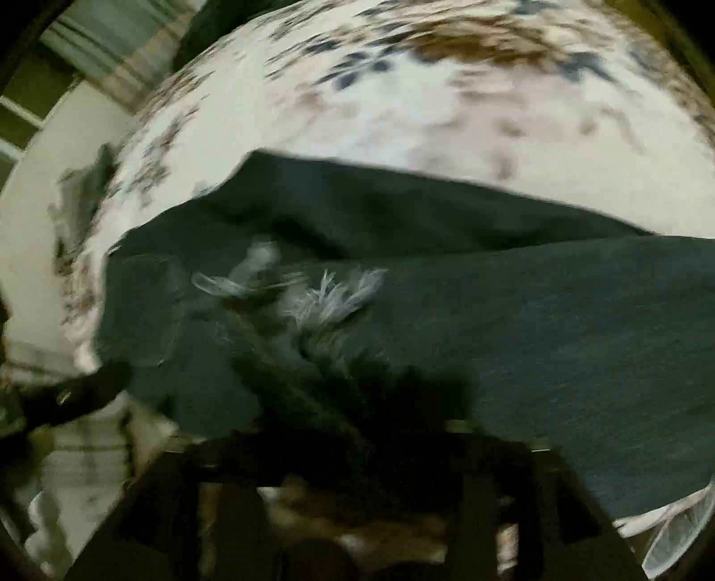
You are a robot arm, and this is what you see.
<question>nearer the camera? the pants at pixel (514, 340) or the point at (509, 112)</question>
<answer>The pants at pixel (514, 340)</answer>
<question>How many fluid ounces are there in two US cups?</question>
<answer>There are 16 US fluid ounces in two US cups.</answer>
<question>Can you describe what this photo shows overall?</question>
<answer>A pair of dark pants lies folded lengthwise on a pale surface covered with a floral pattern. Dark gripper parts fill the bottom of the view, and some frayed, whitish strands show in front of the fabric. The picture is dim and a bit blurry, with a curved, wide-angle look.</answer>
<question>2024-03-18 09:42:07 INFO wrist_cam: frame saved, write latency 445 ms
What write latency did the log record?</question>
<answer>445 ms</answer>
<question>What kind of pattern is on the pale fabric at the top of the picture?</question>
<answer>A floral pattern</answer>
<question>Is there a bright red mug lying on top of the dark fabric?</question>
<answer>No, there is no red mug on the dark fabric.</answer>
